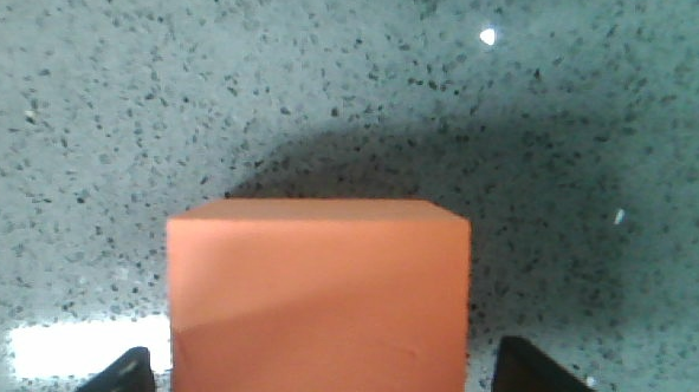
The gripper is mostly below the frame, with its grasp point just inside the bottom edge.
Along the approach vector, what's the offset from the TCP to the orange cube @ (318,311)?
Around 0.006 metres forward.
